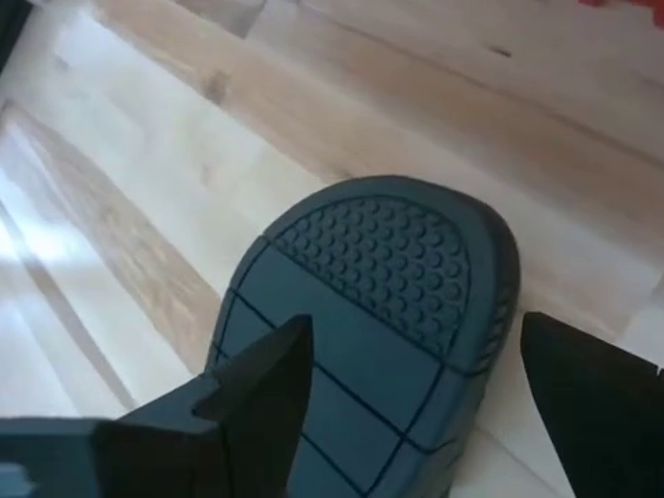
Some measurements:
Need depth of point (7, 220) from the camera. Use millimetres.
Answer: 409 mm
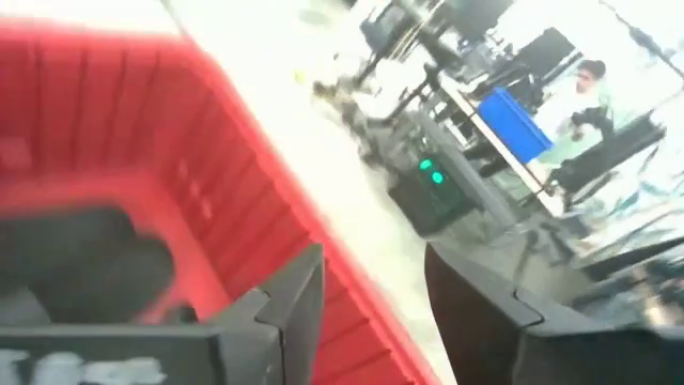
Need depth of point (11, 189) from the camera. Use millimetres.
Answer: 359 mm
